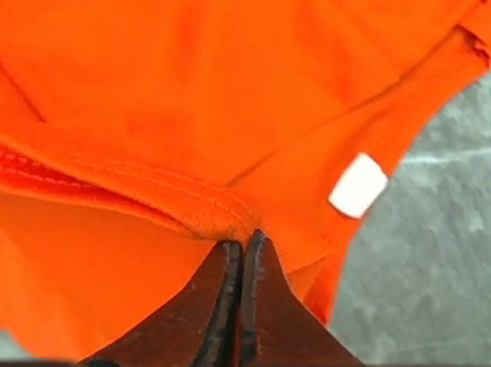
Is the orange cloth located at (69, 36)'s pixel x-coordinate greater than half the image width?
no
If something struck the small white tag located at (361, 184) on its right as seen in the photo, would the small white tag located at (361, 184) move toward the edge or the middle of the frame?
the middle
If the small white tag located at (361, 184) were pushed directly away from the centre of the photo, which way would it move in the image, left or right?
right
